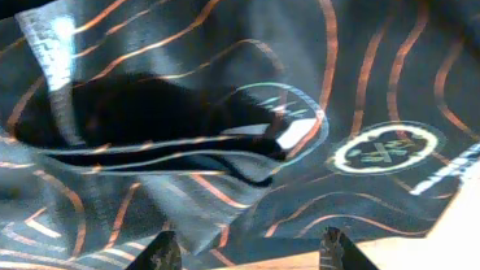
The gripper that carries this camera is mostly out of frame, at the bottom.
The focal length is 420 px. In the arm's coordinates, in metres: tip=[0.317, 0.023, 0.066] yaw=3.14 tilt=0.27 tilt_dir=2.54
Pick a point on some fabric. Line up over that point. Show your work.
Fabric: at (152, 53)
Spot straight below the gripper: (206, 105)
Error right in the image ≈ -0.017 m
Error up in the image ≈ 0.022 m
Image right, in the arm's axes = (cos(yaw), sin(yaw)) = (cos(3.14), sin(3.14)) = (-1.000, 0.002)
Image up, in the arm's axes = (-sin(yaw), cos(yaw)) = (-0.002, -1.000)
Move = error right * image right + error up * image up = -0.017 * (-1.000, 0.002) + 0.022 * (-0.002, -1.000) = (0.017, -0.022) m
Target = tip + move = (0.317, 0.023) + (0.017, -0.022) = (0.334, 0.001) m
Length of the move = sqrt(0.017^2 + (-0.022)^2) = 0.028 m
Lined up already (within 0.02 m)? 0.028 >= 0.02, so no
